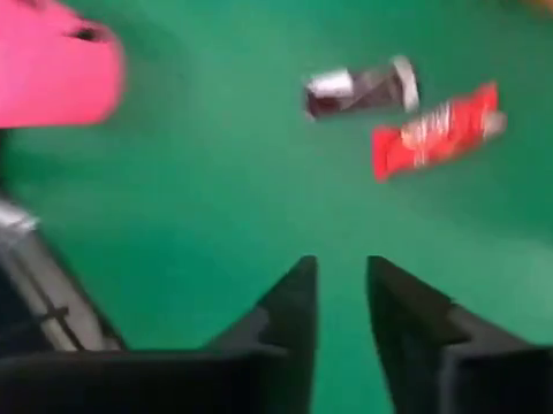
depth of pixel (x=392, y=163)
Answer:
25.6 cm.
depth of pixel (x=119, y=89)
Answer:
41.3 cm.
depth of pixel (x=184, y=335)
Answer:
39.0 cm.
